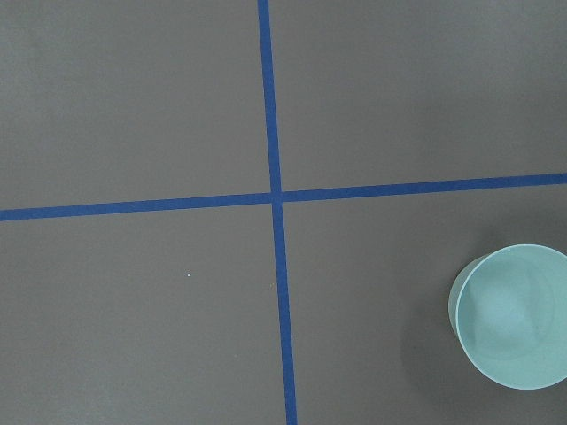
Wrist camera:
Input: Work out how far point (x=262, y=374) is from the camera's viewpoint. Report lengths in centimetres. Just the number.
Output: 37.9
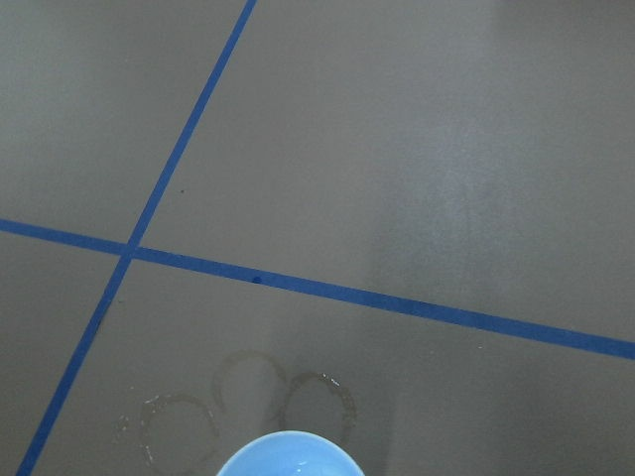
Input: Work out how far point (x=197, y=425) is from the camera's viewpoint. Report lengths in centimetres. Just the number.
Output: 28.3
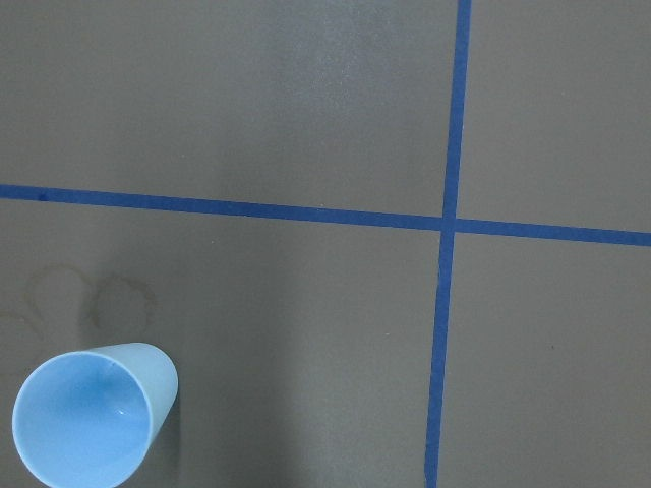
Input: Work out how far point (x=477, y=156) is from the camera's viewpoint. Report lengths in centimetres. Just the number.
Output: 34.5
